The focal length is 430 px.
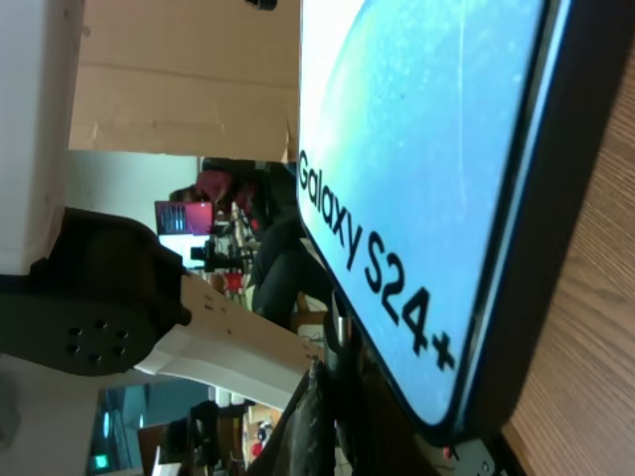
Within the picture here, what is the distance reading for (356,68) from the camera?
0.068m

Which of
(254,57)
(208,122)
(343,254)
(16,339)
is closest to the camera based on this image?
(343,254)

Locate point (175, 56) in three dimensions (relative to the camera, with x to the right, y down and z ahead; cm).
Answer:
(-24.1, -31.1, 75.5)

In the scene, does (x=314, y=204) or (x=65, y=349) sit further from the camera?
(x=65, y=349)

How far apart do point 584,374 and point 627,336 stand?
0.174ft

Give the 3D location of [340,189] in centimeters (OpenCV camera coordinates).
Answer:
(0.4, -0.9, 7.8)

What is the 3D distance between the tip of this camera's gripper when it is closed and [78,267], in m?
0.208

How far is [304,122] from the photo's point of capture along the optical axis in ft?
0.327

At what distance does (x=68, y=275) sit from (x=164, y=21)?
0.625 metres

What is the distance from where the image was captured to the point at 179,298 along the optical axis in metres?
0.291

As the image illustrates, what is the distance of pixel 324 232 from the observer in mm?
88

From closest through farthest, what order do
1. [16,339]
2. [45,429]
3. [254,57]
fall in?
[16,339] → [254,57] → [45,429]

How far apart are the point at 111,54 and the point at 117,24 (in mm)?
50

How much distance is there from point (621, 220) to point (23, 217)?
364 millimetres

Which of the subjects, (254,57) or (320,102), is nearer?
(320,102)

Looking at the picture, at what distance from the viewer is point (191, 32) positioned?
29.02 inches

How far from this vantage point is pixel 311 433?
66 millimetres

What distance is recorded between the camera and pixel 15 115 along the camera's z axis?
0.200 m

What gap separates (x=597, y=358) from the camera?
1.000 ft

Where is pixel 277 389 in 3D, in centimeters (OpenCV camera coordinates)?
(-3.1, 12.1, 34.7)

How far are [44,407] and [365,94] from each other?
16.881 ft

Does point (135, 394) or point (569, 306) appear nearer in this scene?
point (569, 306)

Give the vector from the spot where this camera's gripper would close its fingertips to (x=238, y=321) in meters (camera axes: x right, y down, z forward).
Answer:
(-0.067, 0.029, 0.237)

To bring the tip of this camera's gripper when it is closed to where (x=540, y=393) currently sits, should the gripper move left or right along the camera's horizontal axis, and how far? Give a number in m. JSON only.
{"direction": "right", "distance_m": 0.189}

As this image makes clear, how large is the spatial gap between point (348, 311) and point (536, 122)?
5.0 centimetres

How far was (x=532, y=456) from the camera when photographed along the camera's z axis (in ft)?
1.221

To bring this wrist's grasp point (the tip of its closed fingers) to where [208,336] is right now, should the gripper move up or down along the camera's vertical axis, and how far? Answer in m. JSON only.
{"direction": "down", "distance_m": 0.034}
